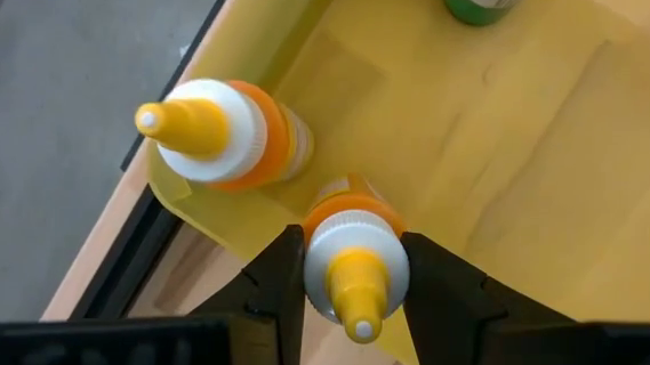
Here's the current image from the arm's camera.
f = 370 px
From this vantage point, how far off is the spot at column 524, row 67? about 18.0 cm
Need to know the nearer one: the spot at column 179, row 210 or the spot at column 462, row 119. the spot at column 179, row 210
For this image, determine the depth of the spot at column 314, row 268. about 8.9 cm
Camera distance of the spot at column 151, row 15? about 106.3 cm
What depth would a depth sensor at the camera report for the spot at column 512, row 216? about 18.4 cm
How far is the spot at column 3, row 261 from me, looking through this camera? about 115.7 cm
